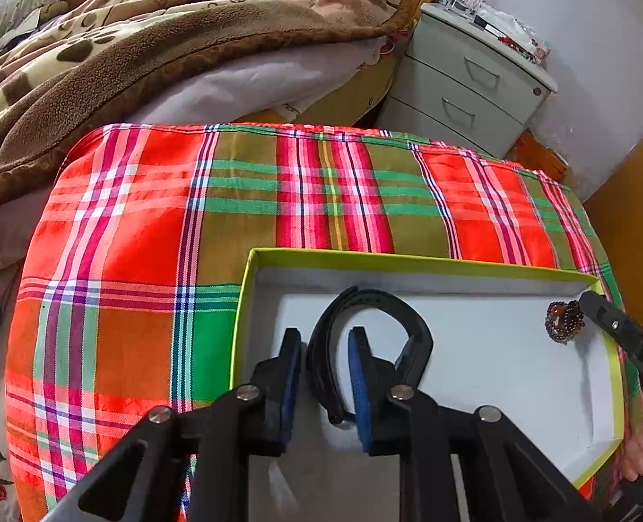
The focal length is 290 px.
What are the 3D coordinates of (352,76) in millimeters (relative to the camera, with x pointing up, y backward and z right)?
(384, -515, 64)

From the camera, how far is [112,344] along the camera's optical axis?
0.109 meters

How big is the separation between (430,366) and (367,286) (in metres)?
0.055

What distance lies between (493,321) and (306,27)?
0.459 metres

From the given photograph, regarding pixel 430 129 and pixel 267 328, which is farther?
pixel 430 129

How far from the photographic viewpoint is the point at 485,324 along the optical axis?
0.158m

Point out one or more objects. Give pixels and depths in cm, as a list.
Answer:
- plaid cloth (148, 239): 13.5 cm

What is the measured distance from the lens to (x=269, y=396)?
0.265ft

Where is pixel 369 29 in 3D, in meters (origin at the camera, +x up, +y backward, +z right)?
(0.419, -0.398, 0.085)

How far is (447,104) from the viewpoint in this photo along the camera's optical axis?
66.3cm

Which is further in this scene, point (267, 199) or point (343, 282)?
point (267, 199)

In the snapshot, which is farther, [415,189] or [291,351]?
[415,189]

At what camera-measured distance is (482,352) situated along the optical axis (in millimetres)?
148

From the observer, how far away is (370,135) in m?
0.218

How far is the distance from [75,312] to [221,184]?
11.2cm

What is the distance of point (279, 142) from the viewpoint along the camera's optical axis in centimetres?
19.4

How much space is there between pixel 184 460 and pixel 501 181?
304 millimetres

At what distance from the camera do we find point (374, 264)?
13.3 cm
